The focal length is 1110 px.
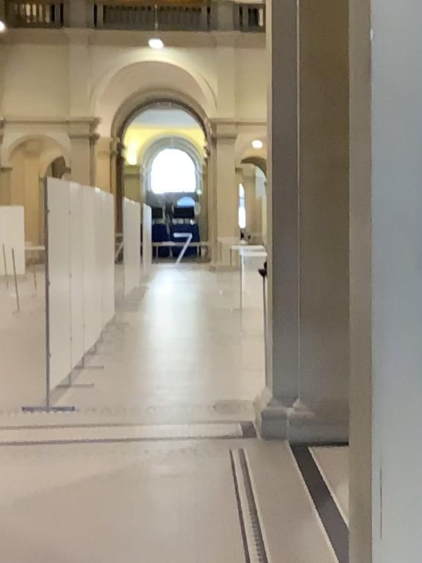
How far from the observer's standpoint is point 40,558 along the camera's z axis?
15.9ft

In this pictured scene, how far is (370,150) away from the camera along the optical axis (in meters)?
3.32

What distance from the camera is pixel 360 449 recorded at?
134 inches

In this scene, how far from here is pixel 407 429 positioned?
3303mm
